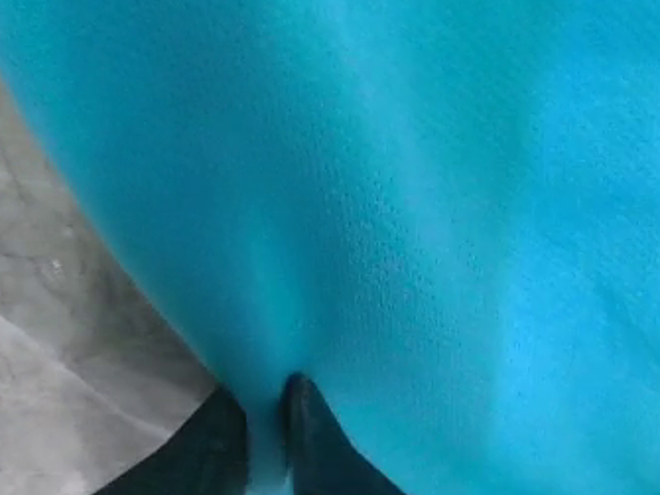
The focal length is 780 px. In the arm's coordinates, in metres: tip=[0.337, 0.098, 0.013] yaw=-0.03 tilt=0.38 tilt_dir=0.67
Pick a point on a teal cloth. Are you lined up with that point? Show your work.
Teal cloth: pixel (503, 131)
Spot straight below the gripper: (266, 395)
Error right in the image ≈ 0.042 m
Error up in the image ≈ 0.050 m
Image right, in the arm's axes = (cos(yaw), sin(yaw)) = (cos(-0.03), sin(-0.03)) = (1.000, -0.030)
Image up, in the arm's axes = (-sin(yaw), cos(yaw)) = (0.030, 1.000)
Move = error right · image right + error up · image up = 0.042 · (1.000, -0.030) + 0.050 · (0.030, 1.000) = (0.044, 0.049) m
Goal = tip + move = (0.337, 0.098) + (0.044, 0.049) = (0.381, 0.147) m
Length of the move = √(0.044² + 0.049²) = 0.066 m
Lined up (within 0.02 m)? 0.066 ≥ 0.02, so no
